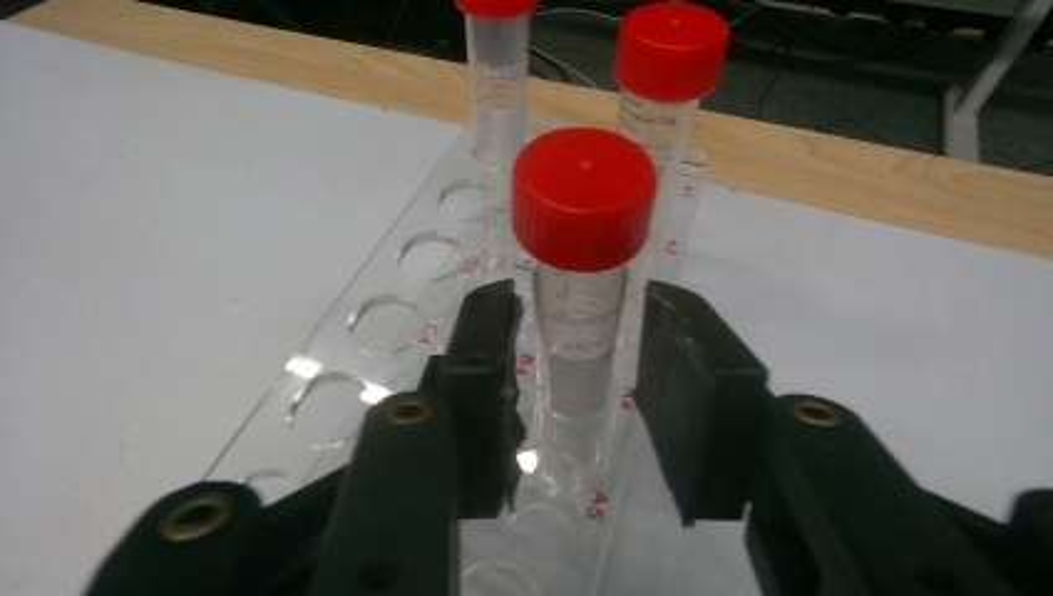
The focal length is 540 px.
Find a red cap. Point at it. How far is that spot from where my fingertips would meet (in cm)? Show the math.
Where the fingertips would meet: pixel (568, 328), depth ≈ 11.2 cm
Red cap: pixel (582, 175), depth ≈ 7.4 cm
Forward = object depth - fingertip depth = 7.4 - 11.2 = -3.8 cm
Right of the fingertips ≈ -0.1 cm
Down from the fingertips ≈ -2.3 cm
Distance = √(forward² + right² + down²) = √((-3.8)² + (-0.1)² + (-2.3)²) = 4.4 cm
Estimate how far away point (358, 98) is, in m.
0.363
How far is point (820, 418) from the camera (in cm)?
6.9
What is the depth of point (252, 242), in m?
0.250
